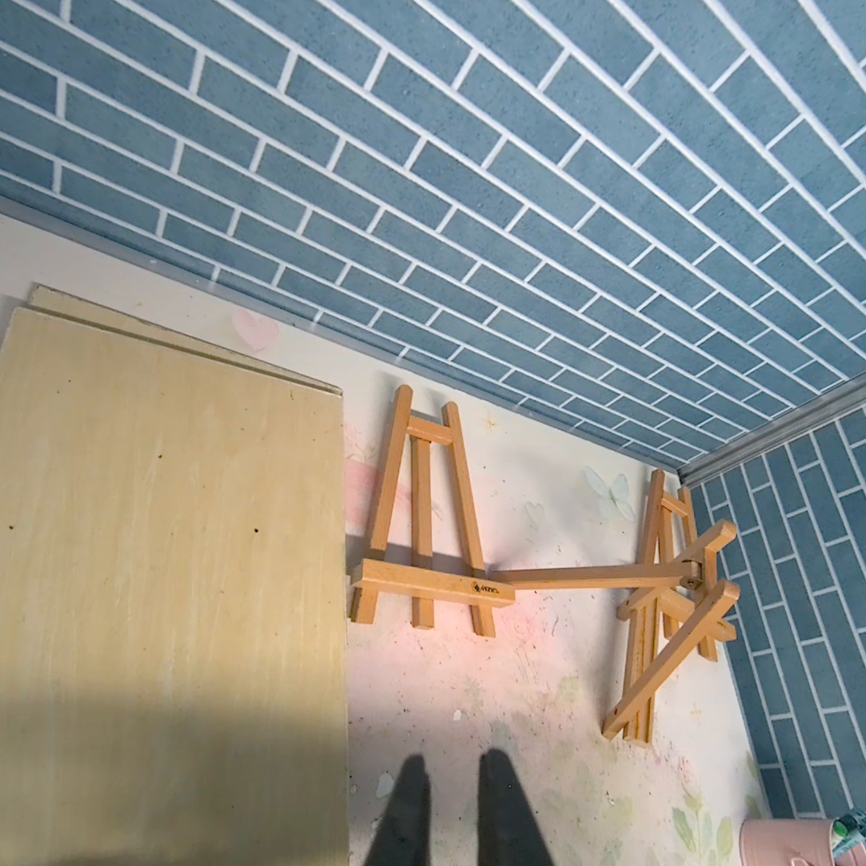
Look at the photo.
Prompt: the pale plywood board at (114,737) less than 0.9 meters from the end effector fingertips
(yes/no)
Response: Yes

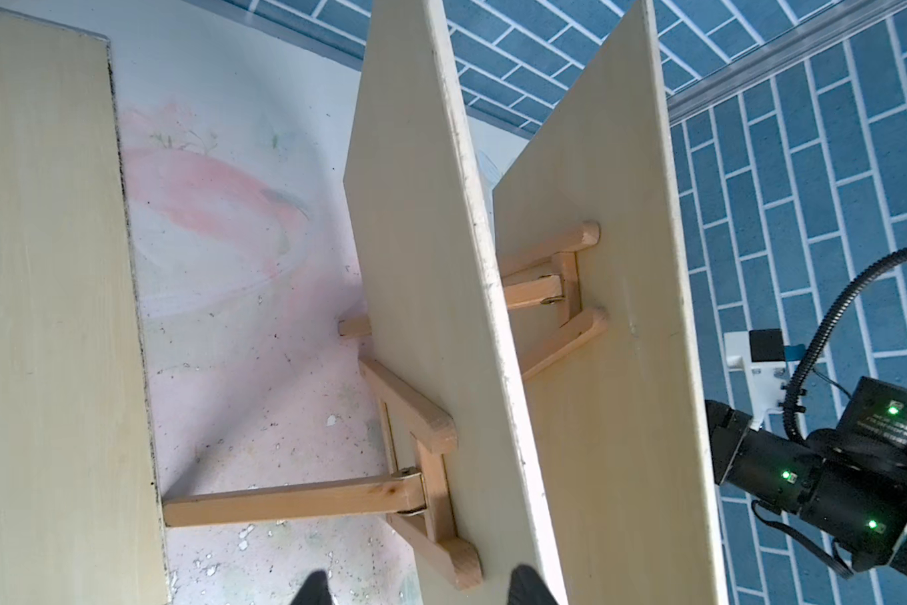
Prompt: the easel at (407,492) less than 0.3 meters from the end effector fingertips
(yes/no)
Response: Yes

